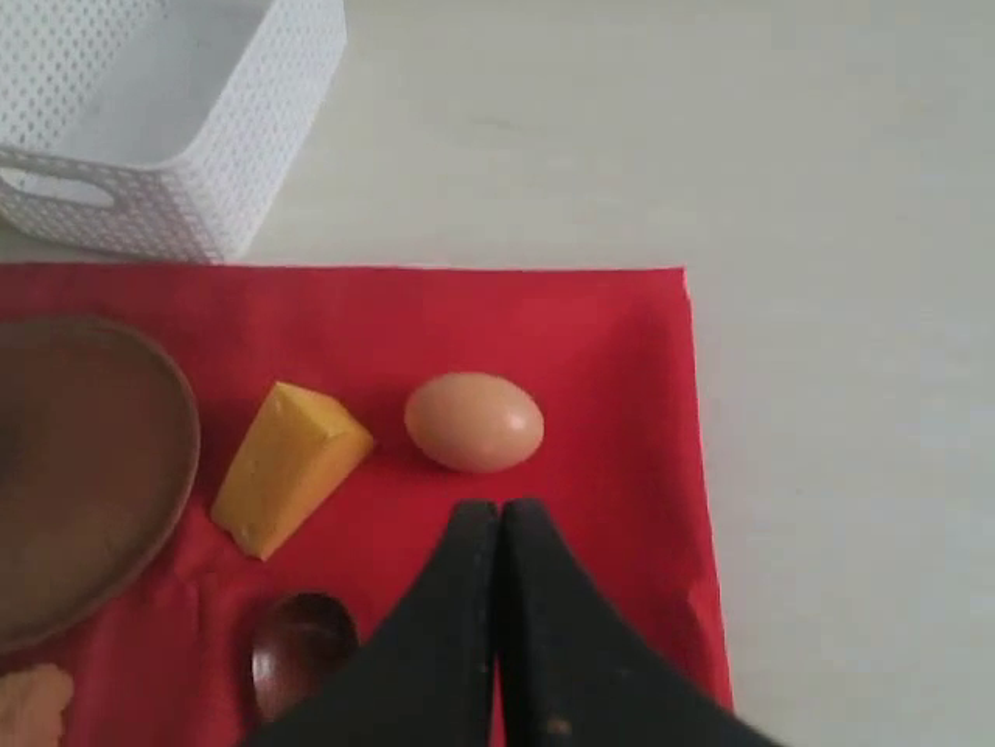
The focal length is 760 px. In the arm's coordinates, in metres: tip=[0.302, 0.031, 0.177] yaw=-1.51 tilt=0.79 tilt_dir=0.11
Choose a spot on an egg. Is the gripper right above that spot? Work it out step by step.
Egg: pixel (474, 422)
Spot straight below the gripper: (509, 642)
Offset right in the image ≈ -0.014 m
Offset up in the image ≈ 0.080 m
Image right, in the arm's axes = (cos(yaw), sin(yaw)) = (cos(-1.51), sin(-1.51)) = (0.061, -0.998)
Image up, in the arm's axes = (-sin(yaw), cos(yaw)) = (0.998, 0.061)
Move = offset right × image right + offset up × image up = -0.014 × (0.061, -0.998) + 0.080 × (0.998, 0.061) = (0.079, 0.019) m
Goal = tip + move = (0.302, 0.031) + (0.079, 0.019) = (0.381, 0.050) m
Length of the move = √(0.079² + 0.019²) = 0.081 m
Lined up (within 0.02 m)? 0.081 ≥ 0.02, so no
